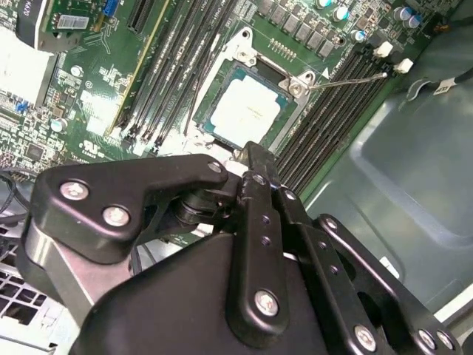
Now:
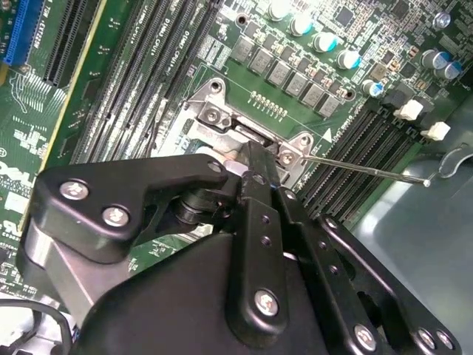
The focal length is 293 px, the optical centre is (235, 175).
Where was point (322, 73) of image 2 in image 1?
[321, 25]
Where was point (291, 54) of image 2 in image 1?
[299, 10]
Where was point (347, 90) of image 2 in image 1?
[340, 38]
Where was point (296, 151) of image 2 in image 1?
[303, 84]
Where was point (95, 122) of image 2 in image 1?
[158, 61]
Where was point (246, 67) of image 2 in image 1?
[267, 20]
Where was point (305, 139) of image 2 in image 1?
[309, 76]
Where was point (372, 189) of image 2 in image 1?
[360, 114]
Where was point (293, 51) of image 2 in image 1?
[301, 8]
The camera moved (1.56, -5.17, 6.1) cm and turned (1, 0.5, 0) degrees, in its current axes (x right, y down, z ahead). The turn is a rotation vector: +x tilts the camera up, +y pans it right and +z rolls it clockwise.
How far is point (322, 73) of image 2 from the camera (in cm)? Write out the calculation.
Same point in image 1: (321, 25)
Lens distortion: small
Without the rotation = (321, 25) rotated by (-1, -0.5, 0) degrees = (317, 32)
Parallax in y = 32 - 73 = -41 px
Pixels from centre = 32 - 175 = -143 px
Depth = (focal length * move down - pixels from centre * move ahead) / parallax = (293 * (-5.17) - (-143) * 6.1) / (-41) = (-1514.81 - (-872.3)) / (-41) = -642.51 / (-41) = 15.7 cm
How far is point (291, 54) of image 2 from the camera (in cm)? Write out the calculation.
Same point in image 1: (299, 10)
Lens distortion: small
Without the rotation = (299, 10) rotated by (-1, -0.5, 0) degrees = (296, 17)
Parallax in y = 17 - 54 = -37 px
Pixels from centre = 17 - 175 = -158 px
Depth = (focal length * move down - pixels from centre * move ahead) / parallax = (293 * (-5.17) - (-158) * 6.1) / (-37) = (-1514.81 - (-963.8)) / (-37) = -551.01 / (-37) = 14.9 cm
